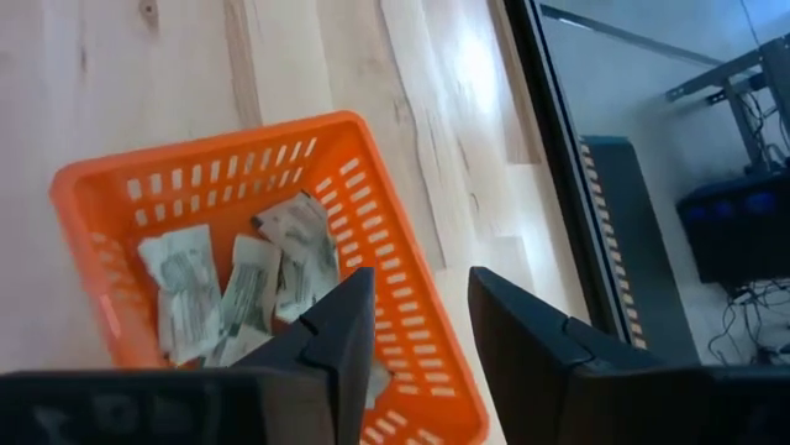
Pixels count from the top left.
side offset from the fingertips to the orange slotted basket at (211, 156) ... left by 7.6 cm
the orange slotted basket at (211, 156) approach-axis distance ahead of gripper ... 4.9 cm
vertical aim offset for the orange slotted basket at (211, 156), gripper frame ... up by 2.6 cm
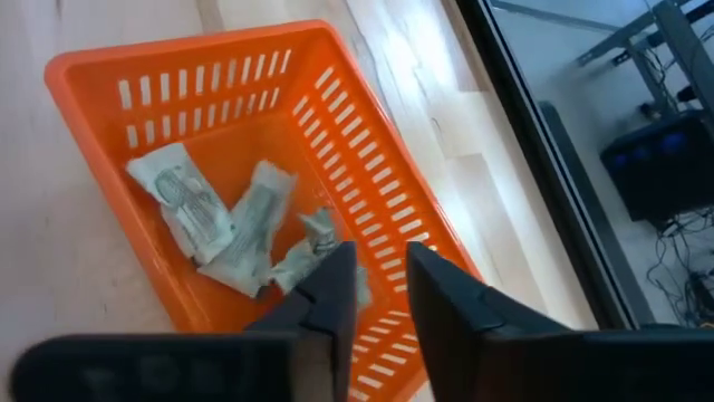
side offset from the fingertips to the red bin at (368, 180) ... left by 0.4 cm
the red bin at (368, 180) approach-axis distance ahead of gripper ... 7.9 cm
